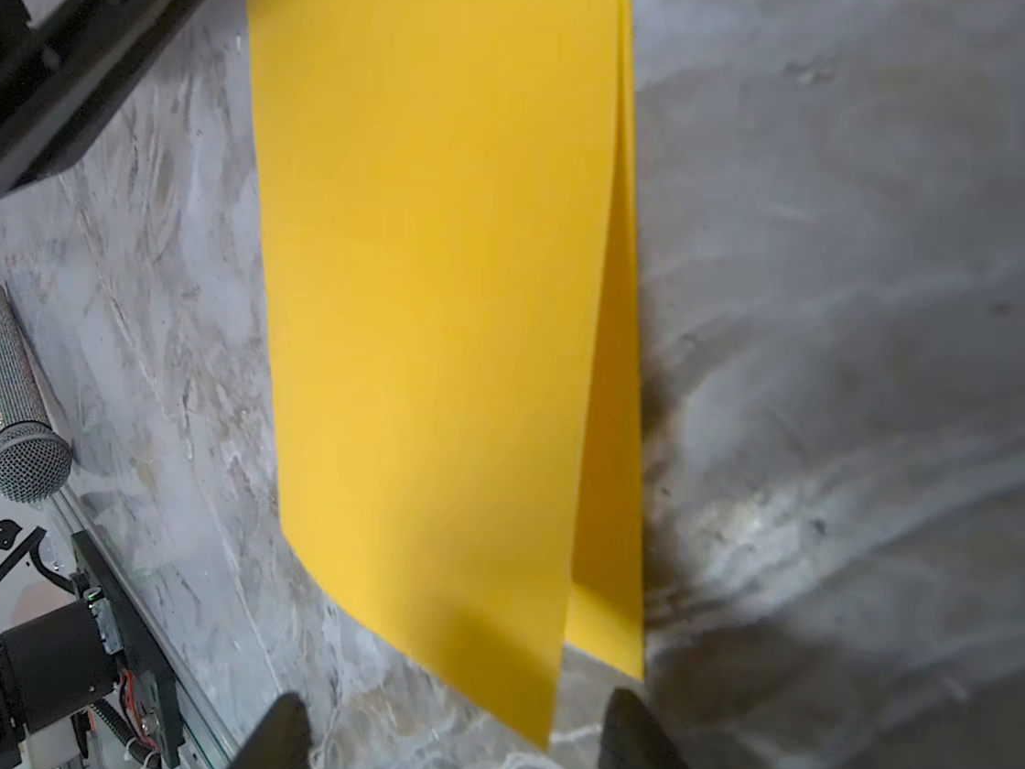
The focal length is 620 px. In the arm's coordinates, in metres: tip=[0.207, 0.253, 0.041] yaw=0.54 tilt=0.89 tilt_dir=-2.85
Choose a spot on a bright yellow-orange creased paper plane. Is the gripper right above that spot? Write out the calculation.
Bright yellow-orange creased paper plane: at (441, 27)
Where the gripper would land: (551, 651)
Gap right in the image ~ -0.023 m
Gap up in the image ~ 0.096 m
Image right, in the arm's axes = (cos(yaw), sin(yaw)) = (cos(0.54), sin(0.54)) = (0.858, 0.514)
Image up, in the arm's axes = (-sin(yaw), cos(yaw)) = (-0.514, 0.858)
Move = gap right * image right + gap up * image up = -0.023 * (0.858, 0.514) + 0.096 * (-0.514, 0.858) = (-0.069, 0.071) m
Goal = tip + move = (0.207, 0.253) + (-0.069, 0.071) = (0.138, 0.324) m
Distance to move = sqrt((-0.069)**2 + 0.071**2) = 0.099 m
Lined up (within 0.02 m)? 0.099 >= 0.02, so no
